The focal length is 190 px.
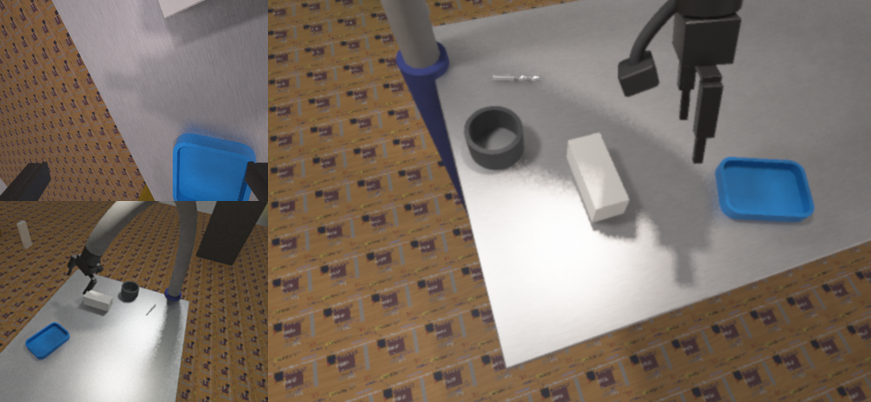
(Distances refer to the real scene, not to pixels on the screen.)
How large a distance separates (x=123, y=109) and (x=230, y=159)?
167mm

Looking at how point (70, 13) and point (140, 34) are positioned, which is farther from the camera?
point (70, 13)

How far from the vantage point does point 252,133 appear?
232 millimetres

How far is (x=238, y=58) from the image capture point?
0.202 m

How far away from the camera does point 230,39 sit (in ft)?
0.645

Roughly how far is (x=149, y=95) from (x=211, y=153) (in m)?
0.119

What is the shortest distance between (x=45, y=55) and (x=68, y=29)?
1517 mm

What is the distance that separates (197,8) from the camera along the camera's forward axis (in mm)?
197

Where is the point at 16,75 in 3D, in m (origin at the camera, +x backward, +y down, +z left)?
(-1.931, -0.250, 1.175)

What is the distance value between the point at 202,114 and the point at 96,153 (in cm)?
185.3

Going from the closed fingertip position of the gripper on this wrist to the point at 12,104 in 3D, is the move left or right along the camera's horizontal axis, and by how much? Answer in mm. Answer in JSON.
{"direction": "left", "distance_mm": 1420}

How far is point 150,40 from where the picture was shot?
0.233 meters

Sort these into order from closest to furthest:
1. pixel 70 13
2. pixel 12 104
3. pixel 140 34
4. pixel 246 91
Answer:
pixel 246 91 < pixel 140 34 < pixel 70 13 < pixel 12 104

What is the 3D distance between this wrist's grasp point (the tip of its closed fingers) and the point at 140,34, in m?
0.187

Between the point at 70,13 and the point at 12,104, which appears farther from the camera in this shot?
the point at 12,104

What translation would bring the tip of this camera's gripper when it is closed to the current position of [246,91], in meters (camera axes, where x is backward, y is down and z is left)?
(-0.126, -0.042, -0.120)

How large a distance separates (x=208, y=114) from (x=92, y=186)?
2394 millimetres

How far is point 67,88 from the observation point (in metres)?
1.693

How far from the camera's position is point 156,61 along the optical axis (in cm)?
24.2

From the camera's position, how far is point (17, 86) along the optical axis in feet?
6.622

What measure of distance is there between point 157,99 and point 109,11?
0.425ft

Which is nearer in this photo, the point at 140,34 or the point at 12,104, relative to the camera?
the point at 140,34

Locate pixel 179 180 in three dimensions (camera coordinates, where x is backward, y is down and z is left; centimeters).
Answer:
(-32.0, 13.3, -7.6)

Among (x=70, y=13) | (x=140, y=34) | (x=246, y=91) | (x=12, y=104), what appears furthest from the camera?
(x=12, y=104)

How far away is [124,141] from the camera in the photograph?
0.338m

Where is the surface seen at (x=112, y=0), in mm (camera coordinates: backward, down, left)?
(-230, -120, 25)
